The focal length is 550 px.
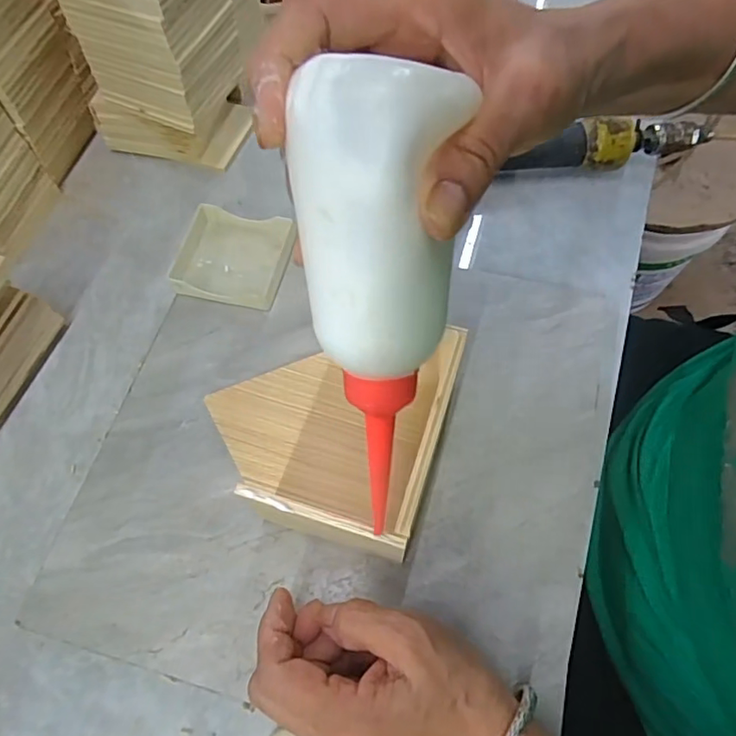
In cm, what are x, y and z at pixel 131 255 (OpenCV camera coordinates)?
(-18.2, -8.7, 42.2)

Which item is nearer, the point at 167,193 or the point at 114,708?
the point at 114,708

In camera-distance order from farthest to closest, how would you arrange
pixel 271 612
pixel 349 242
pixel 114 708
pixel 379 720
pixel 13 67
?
pixel 13 67
pixel 114 708
pixel 271 612
pixel 379 720
pixel 349 242

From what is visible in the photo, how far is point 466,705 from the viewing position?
234 millimetres

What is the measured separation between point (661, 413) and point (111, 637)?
1.216 ft

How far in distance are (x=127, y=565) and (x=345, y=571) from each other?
0.13 metres

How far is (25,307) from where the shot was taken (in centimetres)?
35.8

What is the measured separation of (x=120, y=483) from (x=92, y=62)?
30.1cm

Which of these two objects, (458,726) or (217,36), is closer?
(458,726)

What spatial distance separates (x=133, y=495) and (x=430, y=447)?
0.635 feet

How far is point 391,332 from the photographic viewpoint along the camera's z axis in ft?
0.60

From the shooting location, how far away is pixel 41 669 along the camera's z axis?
0.31 metres

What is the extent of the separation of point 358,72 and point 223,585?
0.902 ft

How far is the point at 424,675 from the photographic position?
0.23m

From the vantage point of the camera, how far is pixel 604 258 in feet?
1.35

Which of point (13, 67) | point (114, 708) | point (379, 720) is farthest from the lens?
point (13, 67)

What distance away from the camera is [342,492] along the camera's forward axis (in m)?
0.33

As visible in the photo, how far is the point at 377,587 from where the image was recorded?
31.2 cm

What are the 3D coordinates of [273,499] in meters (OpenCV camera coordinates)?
(-0.044, 0.062, 0.256)

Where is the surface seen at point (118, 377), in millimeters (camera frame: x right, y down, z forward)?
(-174, 6, 381)

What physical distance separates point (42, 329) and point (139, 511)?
0.491 feet

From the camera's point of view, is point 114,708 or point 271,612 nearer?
point 271,612

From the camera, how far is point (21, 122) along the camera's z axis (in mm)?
400
